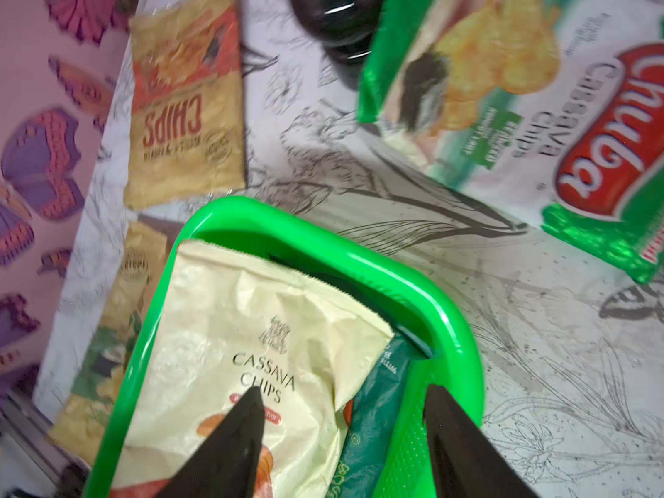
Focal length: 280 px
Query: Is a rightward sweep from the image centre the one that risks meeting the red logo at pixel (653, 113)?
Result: yes
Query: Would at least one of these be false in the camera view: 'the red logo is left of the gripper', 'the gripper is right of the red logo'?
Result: yes
